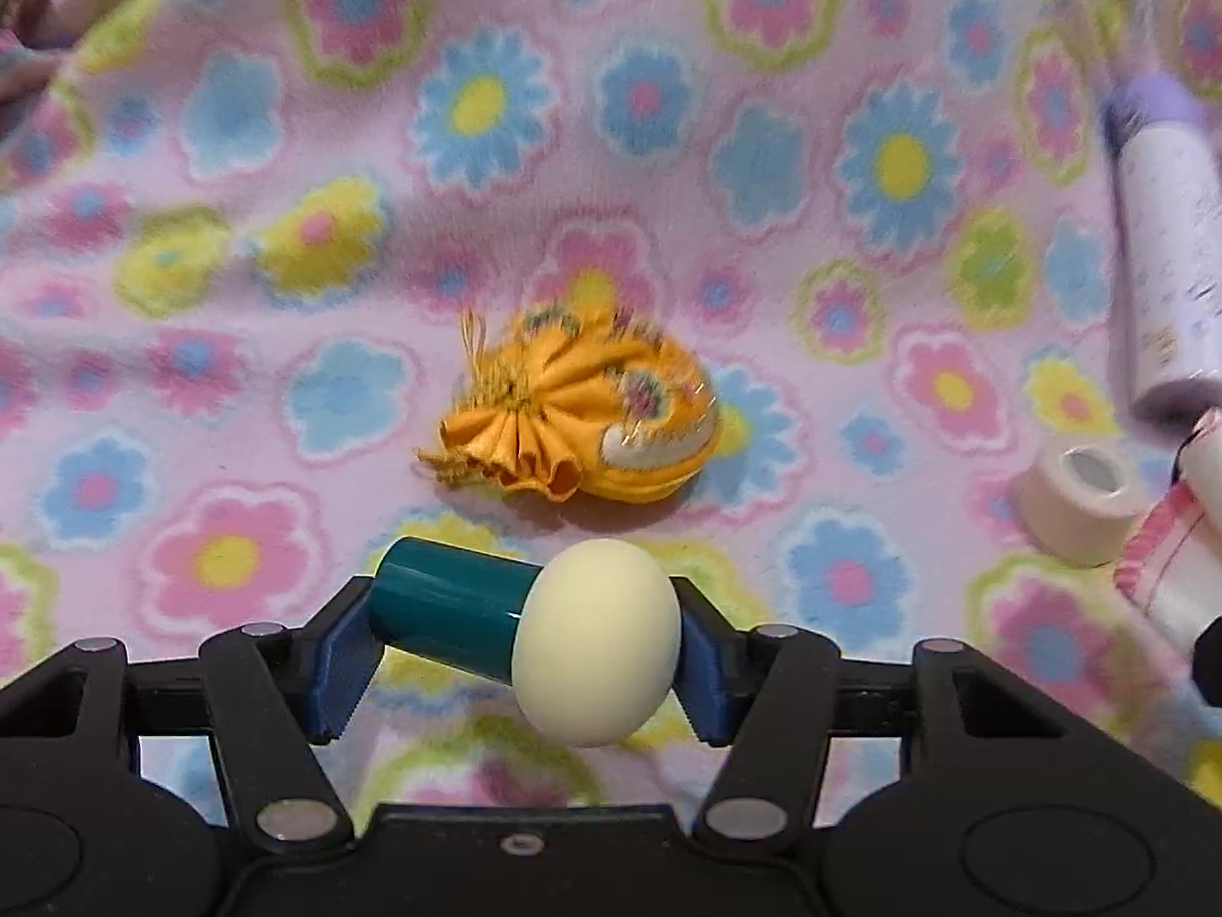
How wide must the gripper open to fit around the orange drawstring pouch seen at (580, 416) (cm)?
That'd be about 8.1 centimeters.

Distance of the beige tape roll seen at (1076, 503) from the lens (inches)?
The depth is 8.1 inches.

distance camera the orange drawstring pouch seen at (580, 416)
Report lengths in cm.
Approximately 22.3 centimeters.

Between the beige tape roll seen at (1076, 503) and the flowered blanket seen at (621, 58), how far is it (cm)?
About 24.3 centimeters apart.

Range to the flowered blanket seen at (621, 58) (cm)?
Somewhere near 28.7 centimeters.

